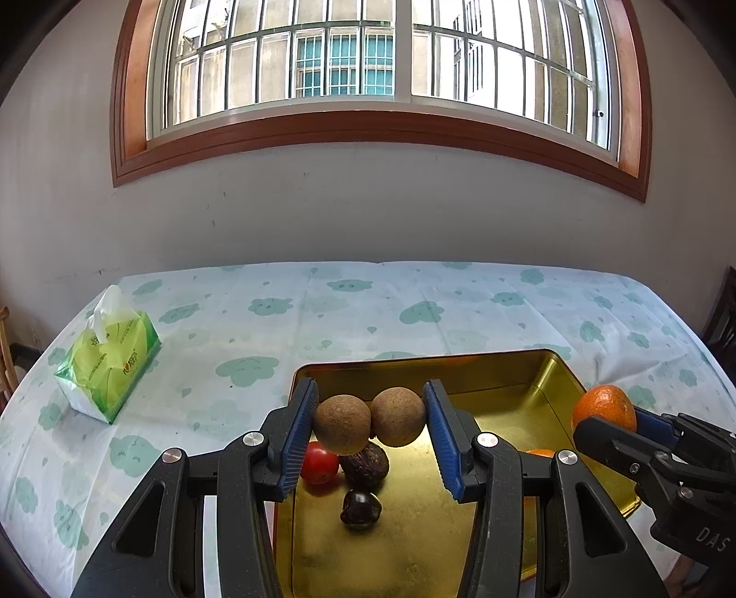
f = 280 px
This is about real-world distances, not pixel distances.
Euclidean distance the spot at <540, 146> to the spot at <207, 393>: 751mm.
the spot at <338, 285> camera distance: 428mm.
the spot at <423, 434>/the spot at <210, 163> closer to camera: The spot at <423, 434>.
the spot at <423, 434>–the spot at <547, 158> distance: 645mm.
distance between the spot at <210, 163> and the spot at <338, 285>: 427mm.
